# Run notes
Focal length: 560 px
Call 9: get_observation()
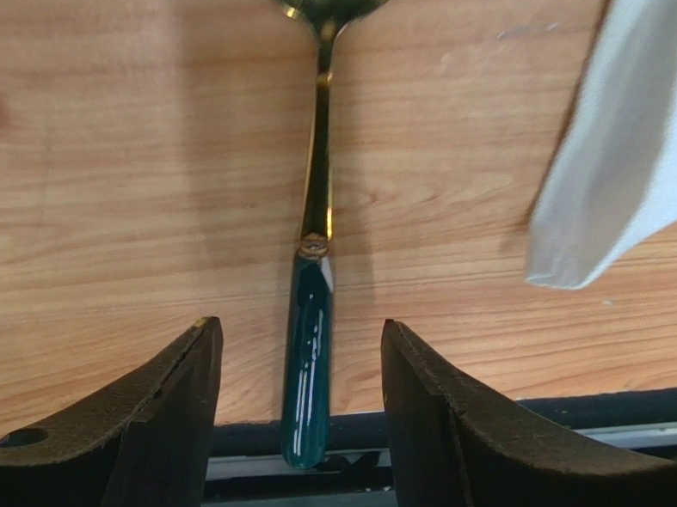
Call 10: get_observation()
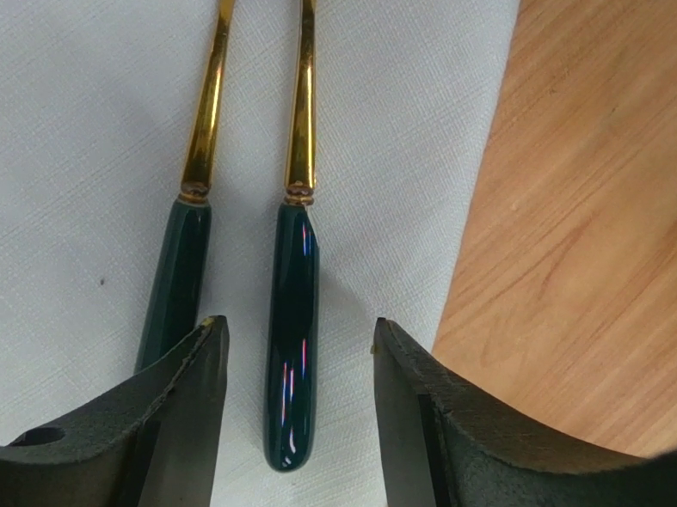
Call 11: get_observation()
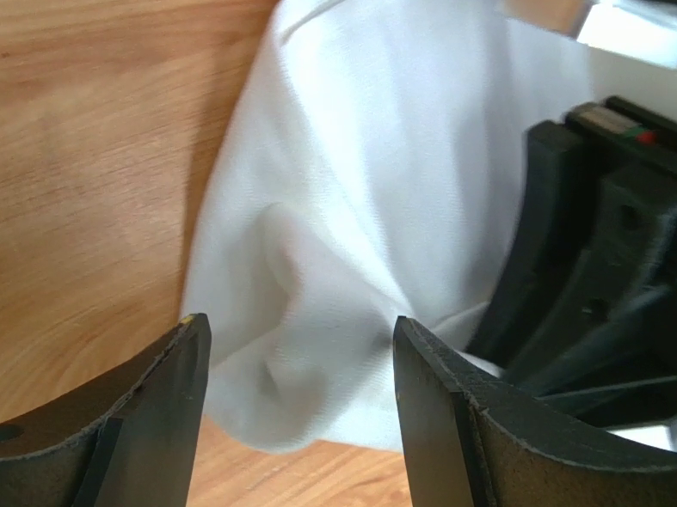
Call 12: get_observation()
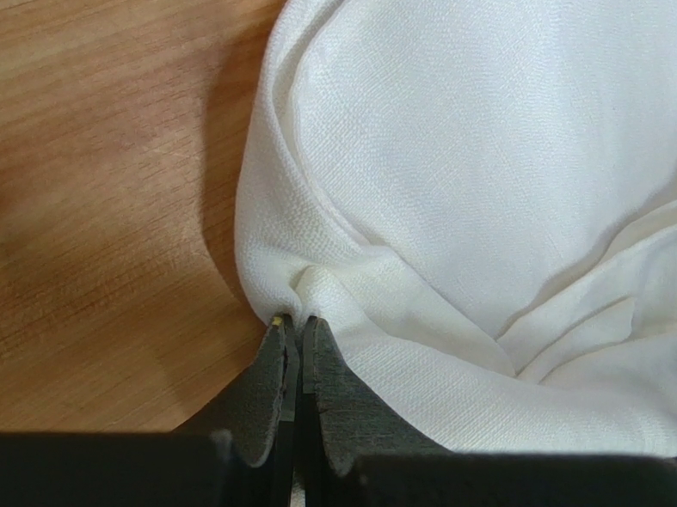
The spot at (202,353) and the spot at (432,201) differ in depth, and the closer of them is the spot at (202,353).
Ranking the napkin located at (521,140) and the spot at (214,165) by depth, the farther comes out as the napkin located at (521,140).
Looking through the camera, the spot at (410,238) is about 16.9 centimetres away.
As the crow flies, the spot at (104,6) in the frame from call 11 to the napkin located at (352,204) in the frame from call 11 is 9.9 centimetres.
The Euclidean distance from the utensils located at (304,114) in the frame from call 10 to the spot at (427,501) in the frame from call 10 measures 9.5 centimetres.
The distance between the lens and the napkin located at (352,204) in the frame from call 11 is 20.0 centimetres.
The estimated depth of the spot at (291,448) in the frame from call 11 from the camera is 17.3 centimetres.
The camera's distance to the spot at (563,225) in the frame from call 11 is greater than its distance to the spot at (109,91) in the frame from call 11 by 4.2 centimetres.
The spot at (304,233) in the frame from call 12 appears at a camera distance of 13.9 centimetres.
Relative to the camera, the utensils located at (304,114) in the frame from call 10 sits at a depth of 14.3 centimetres.
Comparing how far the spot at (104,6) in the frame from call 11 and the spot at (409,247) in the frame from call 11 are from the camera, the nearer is the spot at (104,6) in the frame from call 11.
